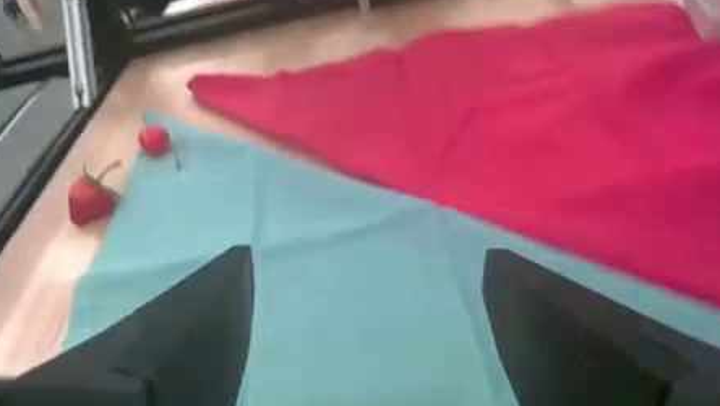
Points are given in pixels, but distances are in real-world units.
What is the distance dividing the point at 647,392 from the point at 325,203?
0.281 m

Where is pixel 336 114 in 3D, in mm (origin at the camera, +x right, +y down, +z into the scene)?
(-19, -71, 417)

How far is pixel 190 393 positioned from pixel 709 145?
12.93 inches

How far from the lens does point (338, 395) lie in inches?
9.29

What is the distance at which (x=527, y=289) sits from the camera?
9.1 centimetres

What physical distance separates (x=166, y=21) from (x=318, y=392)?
547mm

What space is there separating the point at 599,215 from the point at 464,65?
187mm

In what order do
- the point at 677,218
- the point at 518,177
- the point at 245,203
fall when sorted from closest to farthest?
the point at 677,218 < the point at 518,177 < the point at 245,203

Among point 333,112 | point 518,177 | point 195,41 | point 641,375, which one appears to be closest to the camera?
point 641,375

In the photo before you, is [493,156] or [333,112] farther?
[333,112]

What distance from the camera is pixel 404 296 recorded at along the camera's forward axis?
0.272 metres

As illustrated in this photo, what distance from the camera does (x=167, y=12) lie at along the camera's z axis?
0.653 metres

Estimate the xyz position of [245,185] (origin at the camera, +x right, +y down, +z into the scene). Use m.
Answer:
(-0.082, -0.012, 0.371)

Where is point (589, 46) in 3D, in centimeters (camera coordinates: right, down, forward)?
(17.8, -12.2, 41.6)

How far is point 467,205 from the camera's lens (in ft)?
1.015

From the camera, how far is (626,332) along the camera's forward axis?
0.072 meters

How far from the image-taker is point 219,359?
7.8cm

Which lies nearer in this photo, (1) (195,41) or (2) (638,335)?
(2) (638,335)

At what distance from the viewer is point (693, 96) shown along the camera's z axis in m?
0.339

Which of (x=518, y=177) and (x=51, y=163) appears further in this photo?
(x=51, y=163)

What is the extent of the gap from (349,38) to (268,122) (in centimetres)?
16.0

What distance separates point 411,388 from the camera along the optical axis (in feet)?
0.761
